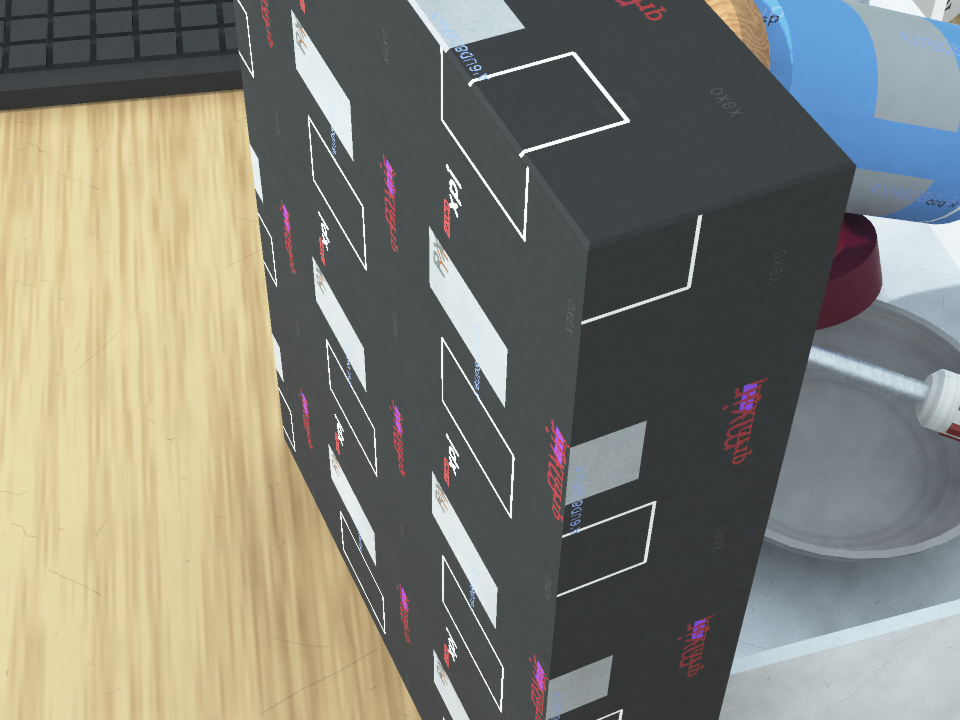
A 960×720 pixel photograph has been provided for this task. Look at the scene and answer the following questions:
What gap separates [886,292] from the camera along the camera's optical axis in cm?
64.5

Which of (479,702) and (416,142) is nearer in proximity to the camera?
(416,142)

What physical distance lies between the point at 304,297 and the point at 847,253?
20.5 centimetres

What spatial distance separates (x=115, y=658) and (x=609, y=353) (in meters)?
0.299

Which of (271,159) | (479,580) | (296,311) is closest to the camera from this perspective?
(479,580)

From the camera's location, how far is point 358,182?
1.265ft

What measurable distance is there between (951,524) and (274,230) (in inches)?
9.67

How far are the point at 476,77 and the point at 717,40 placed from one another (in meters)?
0.047

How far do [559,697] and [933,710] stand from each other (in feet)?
0.592

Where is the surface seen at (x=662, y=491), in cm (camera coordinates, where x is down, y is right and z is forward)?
(2.7, 3.7, 32.9)

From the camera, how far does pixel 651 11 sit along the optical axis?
308mm

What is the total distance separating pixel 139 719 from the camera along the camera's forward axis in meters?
0.516

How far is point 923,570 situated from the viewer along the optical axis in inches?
21.88

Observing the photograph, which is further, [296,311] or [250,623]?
[250,623]

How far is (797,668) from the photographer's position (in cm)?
45.4

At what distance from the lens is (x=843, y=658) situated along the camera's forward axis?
0.458m

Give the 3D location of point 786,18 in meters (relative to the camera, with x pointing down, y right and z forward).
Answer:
(-0.109, 0.098, 0.516)

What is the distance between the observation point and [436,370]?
0.373 metres

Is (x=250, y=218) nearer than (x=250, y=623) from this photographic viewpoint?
No

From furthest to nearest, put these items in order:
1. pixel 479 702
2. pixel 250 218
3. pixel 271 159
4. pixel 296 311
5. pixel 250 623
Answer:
pixel 250 218, pixel 250 623, pixel 296 311, pixel 271 159, pixel 479 702

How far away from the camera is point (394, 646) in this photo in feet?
1.710

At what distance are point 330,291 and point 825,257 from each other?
185 mm

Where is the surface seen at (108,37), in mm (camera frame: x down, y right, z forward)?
(-145, -167, 725)
